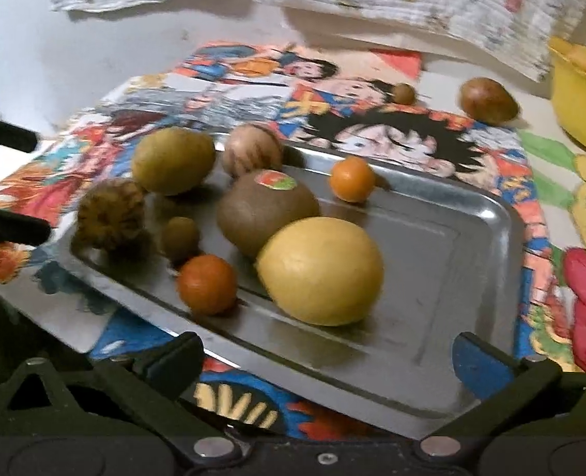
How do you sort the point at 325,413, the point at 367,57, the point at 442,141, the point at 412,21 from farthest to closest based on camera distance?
the point at 367,57 > the point at 412,21 > the point at 442,141 > the point at 325,413

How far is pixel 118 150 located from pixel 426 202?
30.3 cm

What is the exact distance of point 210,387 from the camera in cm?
18.4

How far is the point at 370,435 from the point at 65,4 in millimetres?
921

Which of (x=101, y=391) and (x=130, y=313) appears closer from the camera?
(x=101, y=391)

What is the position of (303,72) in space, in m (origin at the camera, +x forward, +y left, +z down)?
(0.512, -0.012, -0.234)

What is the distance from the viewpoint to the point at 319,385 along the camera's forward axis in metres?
0.169

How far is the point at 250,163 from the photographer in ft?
0.959

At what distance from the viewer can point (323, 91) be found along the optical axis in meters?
0.456

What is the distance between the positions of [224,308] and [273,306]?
0.030m

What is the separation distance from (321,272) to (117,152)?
29.1cm

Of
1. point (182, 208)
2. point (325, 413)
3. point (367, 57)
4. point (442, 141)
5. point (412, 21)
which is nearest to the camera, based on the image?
point (325, 413)

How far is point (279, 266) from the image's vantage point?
0.190 m

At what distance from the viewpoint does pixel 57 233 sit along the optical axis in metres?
0.287

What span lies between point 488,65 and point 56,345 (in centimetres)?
59.1

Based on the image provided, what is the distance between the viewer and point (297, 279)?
18.4cm

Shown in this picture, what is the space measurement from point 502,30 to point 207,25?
0.473m

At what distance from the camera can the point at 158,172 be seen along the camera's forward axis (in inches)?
10.82

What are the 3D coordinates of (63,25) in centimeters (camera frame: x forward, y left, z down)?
(67.6, 54.0, -48.4)

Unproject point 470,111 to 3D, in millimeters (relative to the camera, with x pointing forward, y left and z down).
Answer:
(384, -196, -143)

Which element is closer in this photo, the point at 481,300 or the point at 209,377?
the point at 209,377

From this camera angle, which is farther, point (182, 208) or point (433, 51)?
point (433, 51)

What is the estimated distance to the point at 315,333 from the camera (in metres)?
0.207
